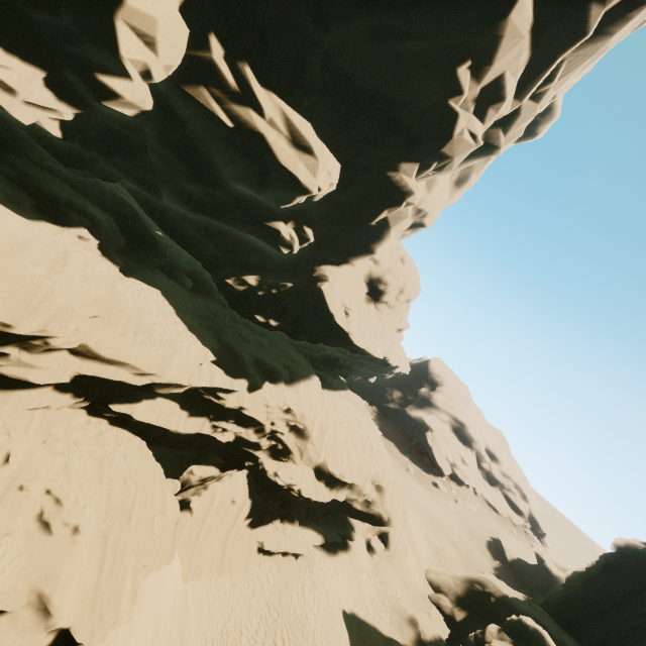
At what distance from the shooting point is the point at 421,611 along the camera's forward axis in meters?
26.1

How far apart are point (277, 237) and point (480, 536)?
55.0 m

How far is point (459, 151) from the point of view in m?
17.5

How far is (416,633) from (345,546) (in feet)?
23.5

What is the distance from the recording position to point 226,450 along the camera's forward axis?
64.1 ft

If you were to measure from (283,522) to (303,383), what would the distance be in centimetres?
923

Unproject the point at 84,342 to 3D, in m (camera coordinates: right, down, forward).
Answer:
(-7.97, 0.66, 10.78)

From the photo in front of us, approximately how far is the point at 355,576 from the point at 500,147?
103 feet

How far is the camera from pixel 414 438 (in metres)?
65.5

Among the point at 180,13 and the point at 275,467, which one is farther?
the point at 275,467

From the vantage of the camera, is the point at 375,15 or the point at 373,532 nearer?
the point at 375,15

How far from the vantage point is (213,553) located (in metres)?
15.9

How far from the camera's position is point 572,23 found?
1484 centimetres

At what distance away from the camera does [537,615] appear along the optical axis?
18609 millimetres

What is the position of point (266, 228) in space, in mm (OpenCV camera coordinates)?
(-2957, -4981, 17047)

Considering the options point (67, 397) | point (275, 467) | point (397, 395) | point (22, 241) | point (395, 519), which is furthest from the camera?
point (397, 395)

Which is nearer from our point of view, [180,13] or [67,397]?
[180,13]

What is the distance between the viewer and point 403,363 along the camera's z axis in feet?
108

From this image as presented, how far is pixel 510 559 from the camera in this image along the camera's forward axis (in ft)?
143

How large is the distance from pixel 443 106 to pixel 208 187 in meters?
11.8

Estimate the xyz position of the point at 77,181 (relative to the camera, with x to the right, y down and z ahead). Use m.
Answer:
(-12.32, -7.11, 16.19)

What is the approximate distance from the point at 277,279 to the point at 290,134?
912 centimetres

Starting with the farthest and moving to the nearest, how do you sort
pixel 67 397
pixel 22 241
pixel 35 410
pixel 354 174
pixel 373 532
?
pixel 373 532, pixel 354 174, pixel 67 397, pixel 35 410, pixel 22 241
